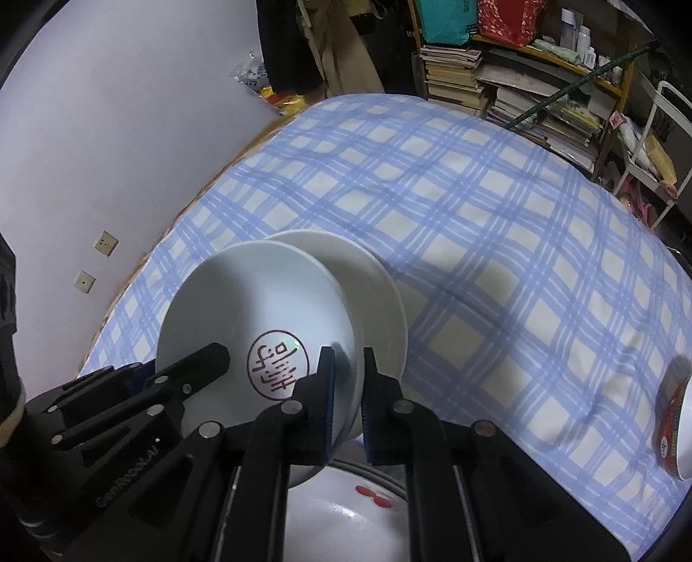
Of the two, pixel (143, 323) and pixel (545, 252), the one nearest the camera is pixel (545, 252).
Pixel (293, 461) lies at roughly 0.064 meters from the camera.
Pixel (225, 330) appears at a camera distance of 0.146 meters.
